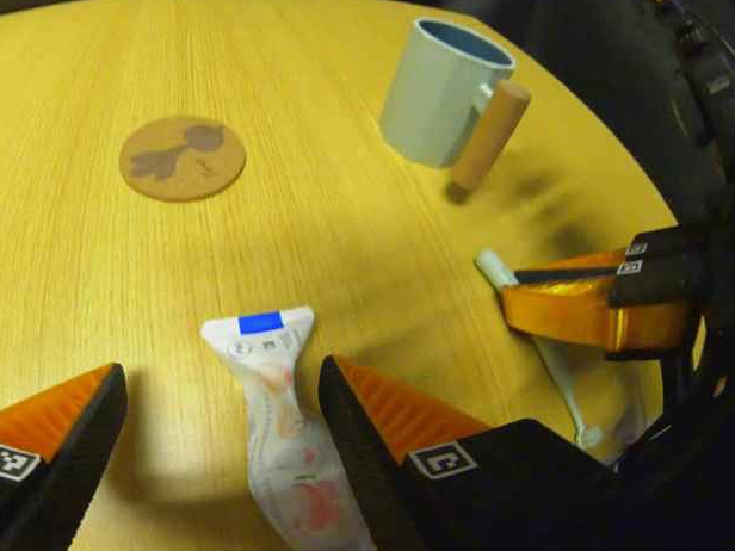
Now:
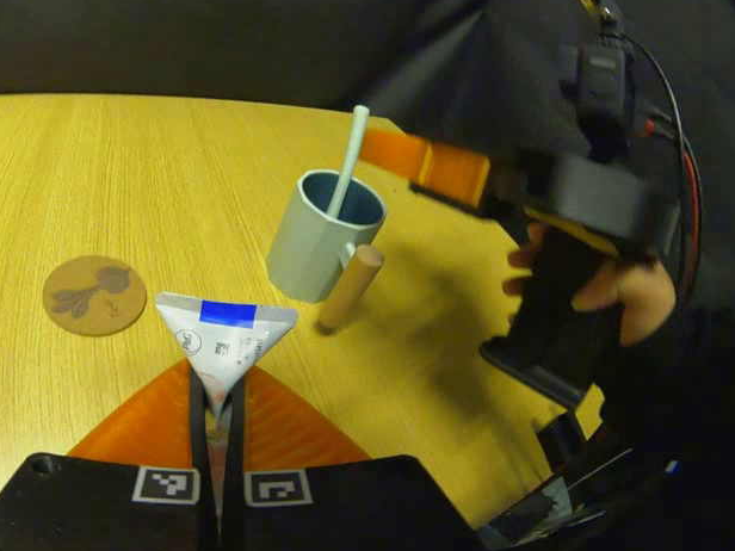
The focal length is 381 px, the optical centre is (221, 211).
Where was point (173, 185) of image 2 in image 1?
[263, 59]
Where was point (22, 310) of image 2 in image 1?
[94, 179]
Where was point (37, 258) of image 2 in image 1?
[113, 124]
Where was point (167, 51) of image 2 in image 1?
out of view
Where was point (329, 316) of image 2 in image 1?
[466, 175]
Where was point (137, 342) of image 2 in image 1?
[238, 208]
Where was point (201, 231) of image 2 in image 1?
[300, 98]
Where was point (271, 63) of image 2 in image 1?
out of view
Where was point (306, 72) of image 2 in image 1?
out of view
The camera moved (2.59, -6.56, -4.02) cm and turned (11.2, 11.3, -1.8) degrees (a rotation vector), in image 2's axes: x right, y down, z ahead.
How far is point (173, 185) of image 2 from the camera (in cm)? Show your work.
In image 1: (263, 59)
Lens distortion: too large to triangulate
Estimated depth: about 41.0 cm
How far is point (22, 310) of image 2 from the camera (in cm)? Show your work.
In image 1: (94, 179)
Lens distortion: too large to triangulate
Estimated depth: about 24.5 cm
